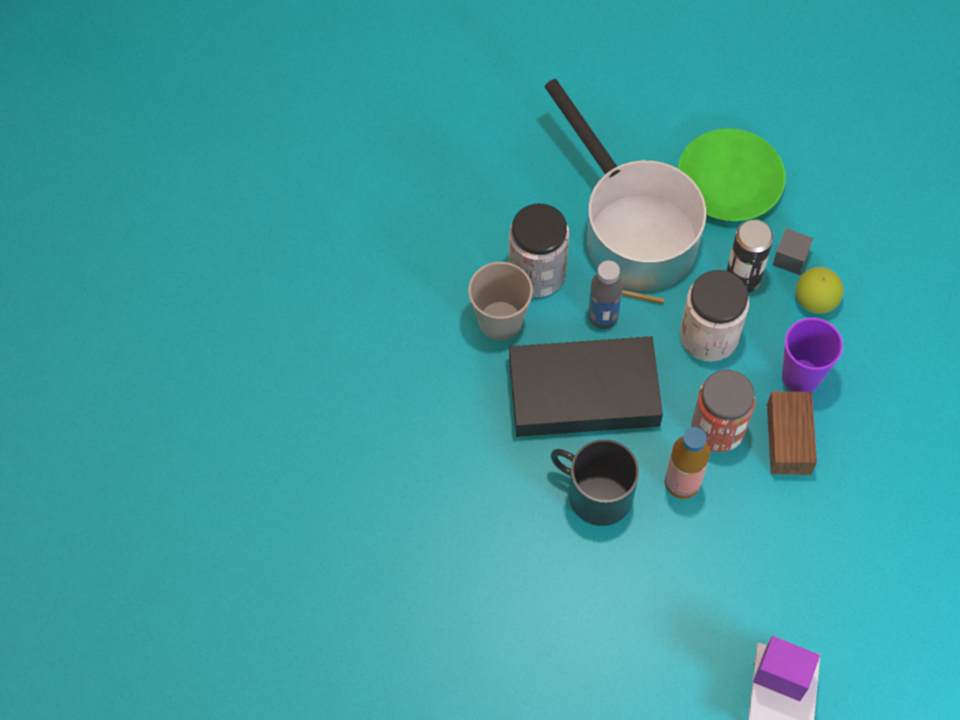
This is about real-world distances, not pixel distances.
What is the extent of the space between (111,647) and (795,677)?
0.906 m

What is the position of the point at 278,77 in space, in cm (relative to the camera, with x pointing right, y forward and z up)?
(-31.8, 267.1, 44.6)

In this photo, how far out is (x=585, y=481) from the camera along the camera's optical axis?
2371mm

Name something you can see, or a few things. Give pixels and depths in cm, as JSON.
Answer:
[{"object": "bottle", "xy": [687, 464], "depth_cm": 225.5}]

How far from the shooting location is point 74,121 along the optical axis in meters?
2.639

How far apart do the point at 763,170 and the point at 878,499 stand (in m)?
0.546

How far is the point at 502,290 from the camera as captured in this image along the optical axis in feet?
8.098

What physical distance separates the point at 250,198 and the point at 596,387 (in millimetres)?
616

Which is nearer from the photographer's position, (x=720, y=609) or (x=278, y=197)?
(x=720, y=609)

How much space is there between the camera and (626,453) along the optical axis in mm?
2304

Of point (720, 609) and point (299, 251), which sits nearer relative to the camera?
point (720, 609)

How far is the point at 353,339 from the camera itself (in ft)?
8.114

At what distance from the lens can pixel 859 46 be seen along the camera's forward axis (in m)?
2.686

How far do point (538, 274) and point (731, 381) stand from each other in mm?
325

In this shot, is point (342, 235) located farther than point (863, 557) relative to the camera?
Yes

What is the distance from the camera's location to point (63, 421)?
2.422m

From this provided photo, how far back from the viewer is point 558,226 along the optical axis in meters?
2.389

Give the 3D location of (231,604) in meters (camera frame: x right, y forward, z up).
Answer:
(-0.338, 2.304, -0.333)
